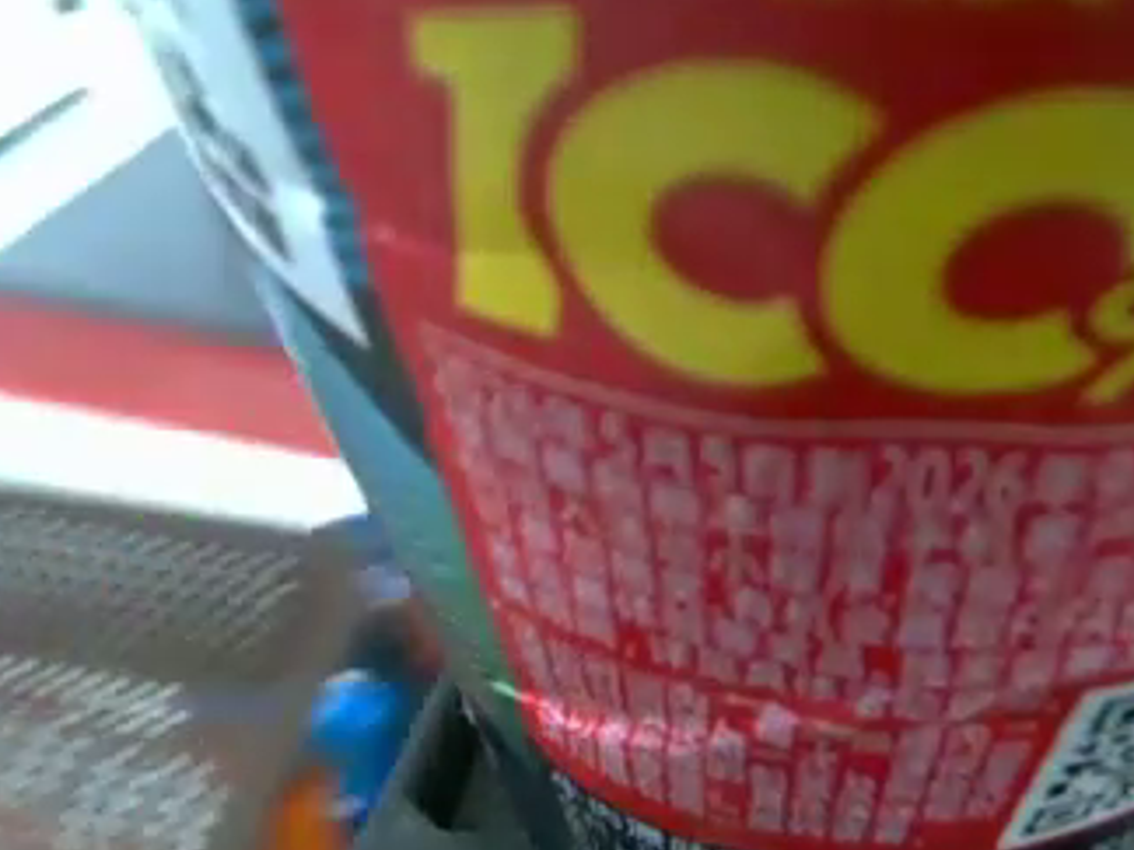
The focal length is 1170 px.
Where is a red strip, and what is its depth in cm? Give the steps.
Pixel: (61, 355)
Edges: (141, 417), (158, 331)
Size in the image = sqrt((158 - 141)^2 + (417 - 331)^2) = 88 px
Real size ≈ 3.7 cm
Distance from the camera = focal length * real size / size in the image = 1170 * 3.7 / 88 = 49.2 cm
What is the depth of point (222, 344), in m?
0.451
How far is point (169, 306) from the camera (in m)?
0.453
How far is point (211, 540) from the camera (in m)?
0.449
